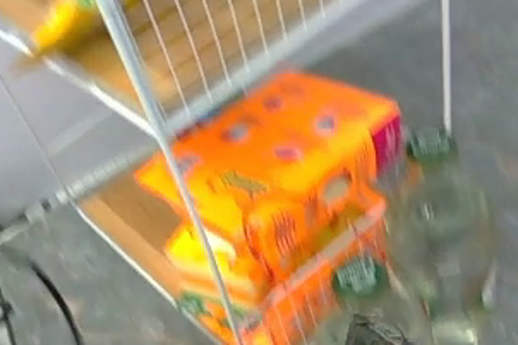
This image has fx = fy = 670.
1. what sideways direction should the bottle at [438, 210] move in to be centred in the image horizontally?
left
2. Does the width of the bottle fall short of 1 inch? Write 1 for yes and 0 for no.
0
